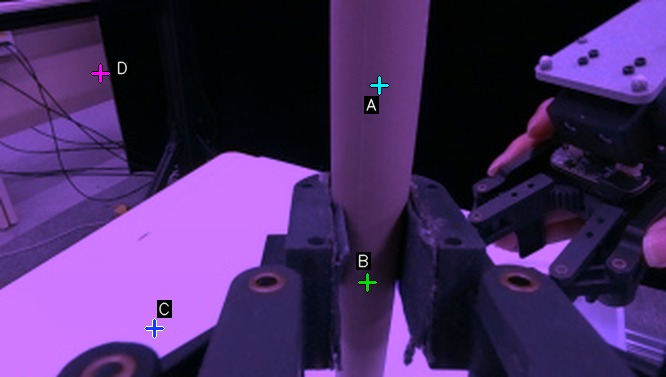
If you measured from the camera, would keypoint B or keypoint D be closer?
keypoint B

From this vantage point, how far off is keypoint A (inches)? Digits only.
3

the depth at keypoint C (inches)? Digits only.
16

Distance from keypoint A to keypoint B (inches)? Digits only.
2

